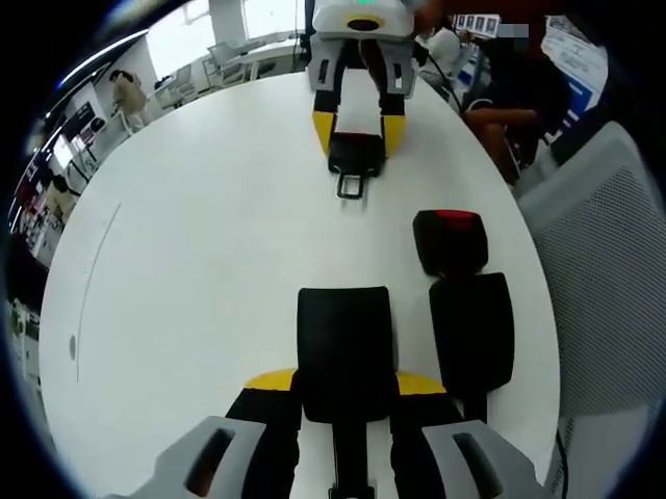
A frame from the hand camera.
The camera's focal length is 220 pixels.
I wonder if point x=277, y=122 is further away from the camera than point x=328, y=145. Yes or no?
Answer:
yes
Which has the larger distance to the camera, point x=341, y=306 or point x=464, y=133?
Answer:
point x=464, y=133
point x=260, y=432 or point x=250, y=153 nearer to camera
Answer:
point x=260, y=432
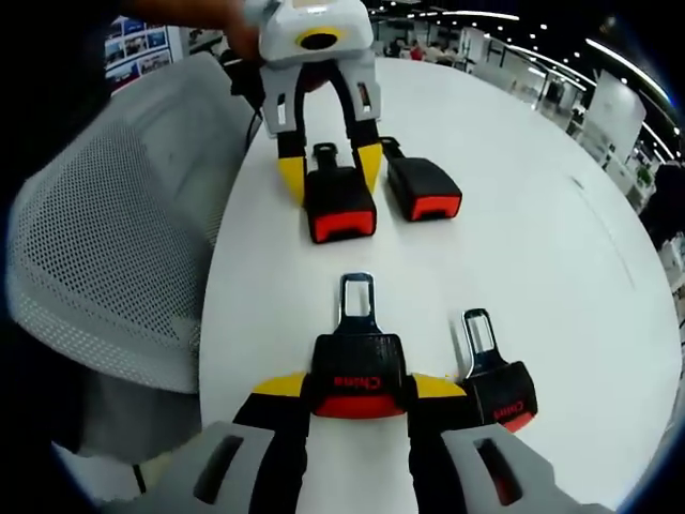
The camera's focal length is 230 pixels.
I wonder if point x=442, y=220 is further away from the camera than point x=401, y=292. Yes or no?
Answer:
yes
